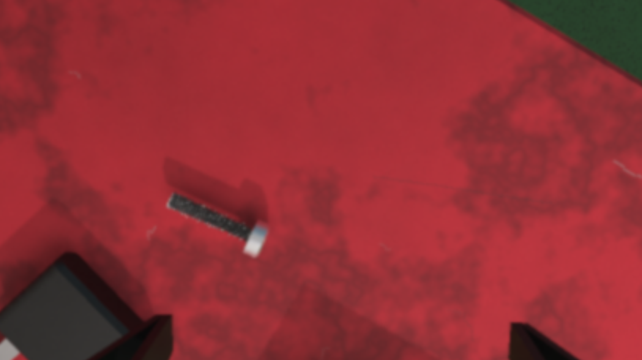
(1) Estimate how far from the lens the bolt is.
Solution: 21.0 cm
(2) what correction lines the end effector up with the surface at 126,201? horizontal and vertical
Solution: 7.0 cm to the left; 0.3 cm up
(3) In the direction the fingers point, how far is the surface at 126,201 ahead of the jaws?
Solution: 8.0 cm
(4) How much farther forward along the gripper's axis is the charger than the fingertips?
Solution: 6.4 cm
